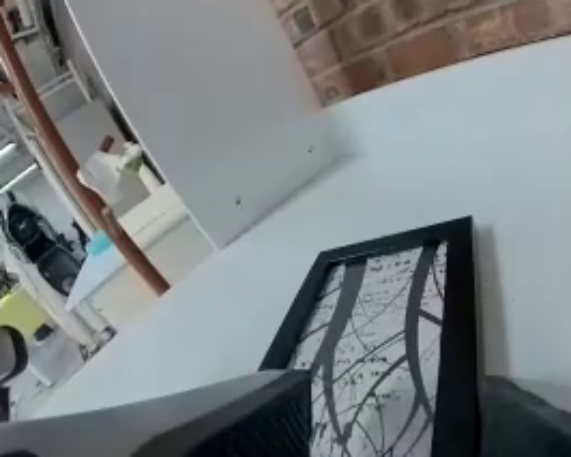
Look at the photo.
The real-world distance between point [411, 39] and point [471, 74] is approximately 14.5 centimetres.
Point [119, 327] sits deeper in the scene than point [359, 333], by 77.5 centimetres.
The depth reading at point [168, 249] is 96.2 centimetres.
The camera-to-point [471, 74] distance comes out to 25.3 centimetres.
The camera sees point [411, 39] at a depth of 35.9 centimetres.
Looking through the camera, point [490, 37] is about 27.5 centimetres away.
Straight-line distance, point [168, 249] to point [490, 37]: 92.0 centimetres.
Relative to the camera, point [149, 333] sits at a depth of 33.9 centimetres.
